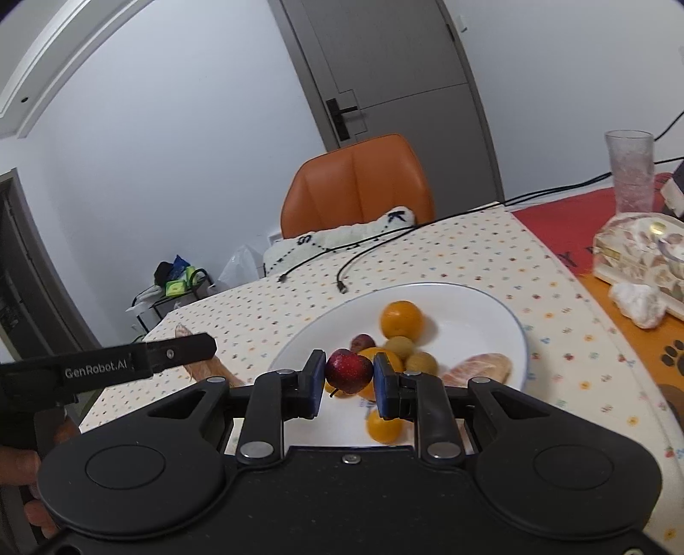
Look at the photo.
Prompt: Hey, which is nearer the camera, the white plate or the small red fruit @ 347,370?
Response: The small red fruit

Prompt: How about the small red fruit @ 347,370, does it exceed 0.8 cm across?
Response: Yes

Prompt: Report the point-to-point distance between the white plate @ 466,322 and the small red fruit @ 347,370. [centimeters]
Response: Approximately 16.8 cm

